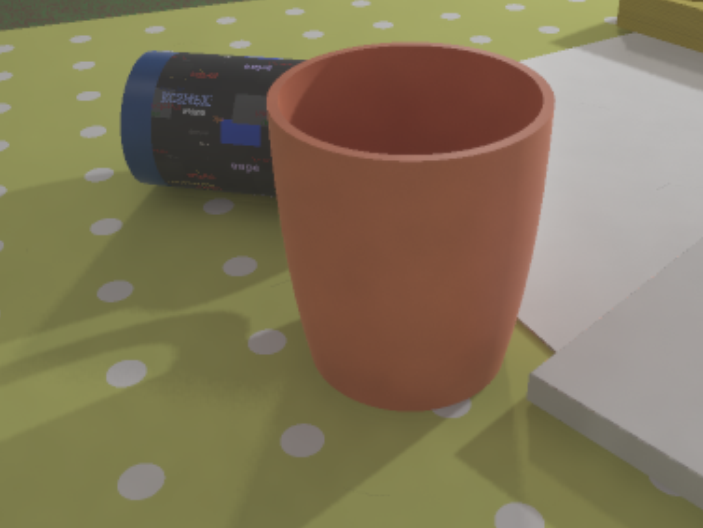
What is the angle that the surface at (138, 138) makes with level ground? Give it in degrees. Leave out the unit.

81

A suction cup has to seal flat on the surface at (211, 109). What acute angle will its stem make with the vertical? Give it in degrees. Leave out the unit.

52

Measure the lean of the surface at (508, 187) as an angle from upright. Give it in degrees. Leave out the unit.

1

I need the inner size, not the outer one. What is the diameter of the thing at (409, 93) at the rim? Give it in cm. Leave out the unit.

8.3

